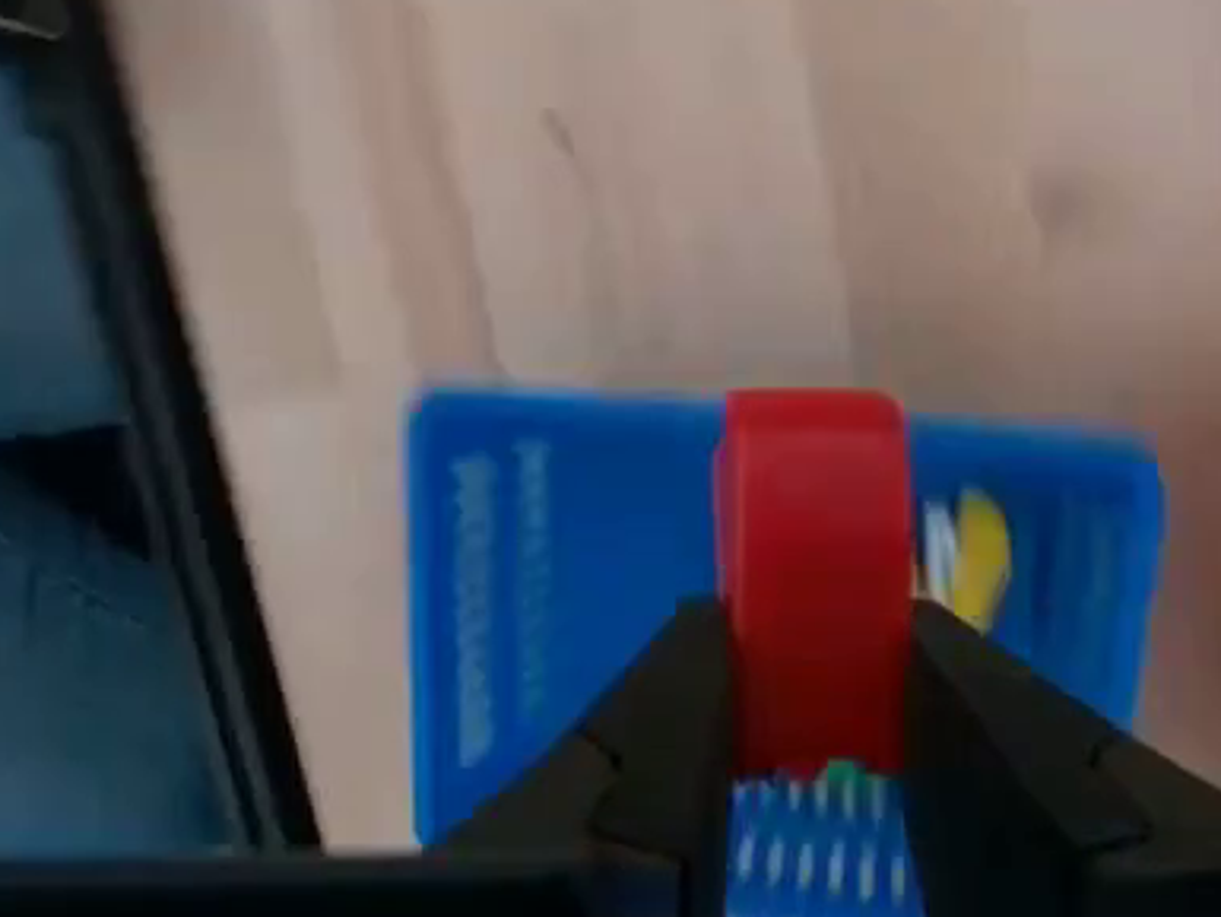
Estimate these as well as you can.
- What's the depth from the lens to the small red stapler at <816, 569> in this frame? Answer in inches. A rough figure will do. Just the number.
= 4
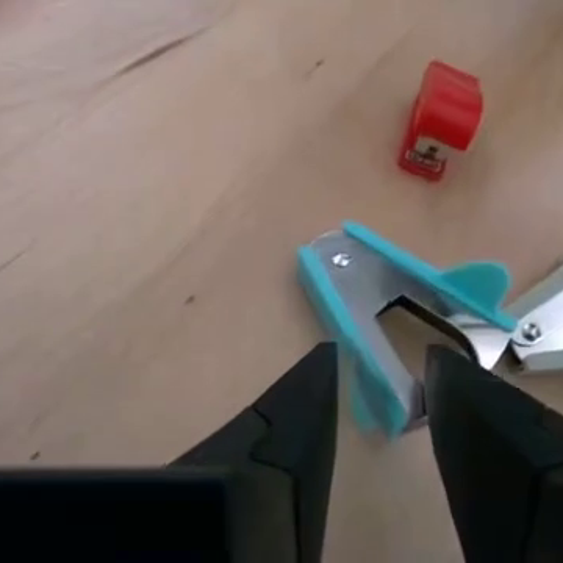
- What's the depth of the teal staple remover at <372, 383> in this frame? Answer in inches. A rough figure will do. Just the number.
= 4
